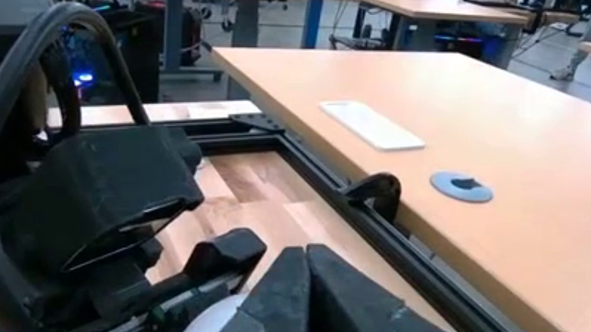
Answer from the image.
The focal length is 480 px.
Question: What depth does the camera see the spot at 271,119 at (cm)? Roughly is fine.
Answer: roughly 68 cm

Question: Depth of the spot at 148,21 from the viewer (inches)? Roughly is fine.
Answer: roughly 115 in

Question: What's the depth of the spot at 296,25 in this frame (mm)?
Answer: roughly 3862 mm

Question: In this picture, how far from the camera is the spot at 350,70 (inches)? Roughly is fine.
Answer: roughly 42 in

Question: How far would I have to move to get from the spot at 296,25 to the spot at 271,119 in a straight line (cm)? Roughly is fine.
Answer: roughly 334 cm

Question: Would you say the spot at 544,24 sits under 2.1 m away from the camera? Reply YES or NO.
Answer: NO

